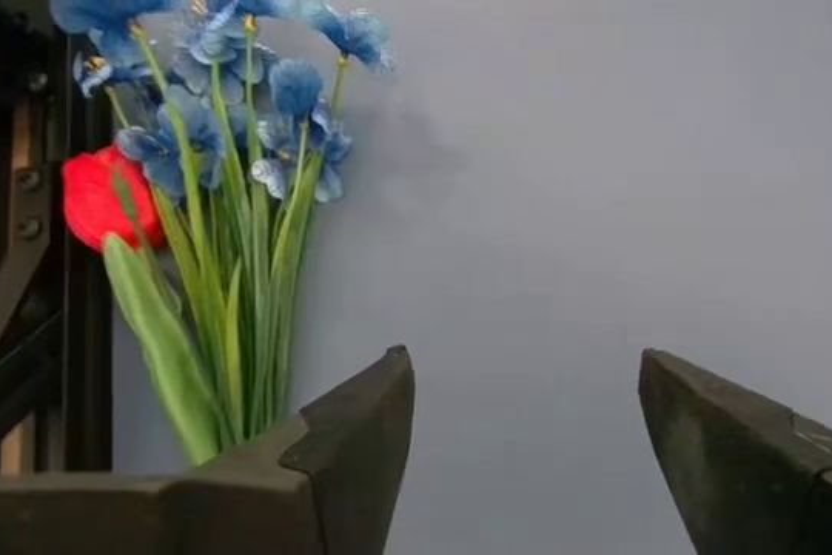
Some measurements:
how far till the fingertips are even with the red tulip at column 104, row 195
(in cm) 8.6
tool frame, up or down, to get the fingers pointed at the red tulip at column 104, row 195 up
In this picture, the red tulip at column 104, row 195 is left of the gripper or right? left
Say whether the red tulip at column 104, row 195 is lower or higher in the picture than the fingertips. higher
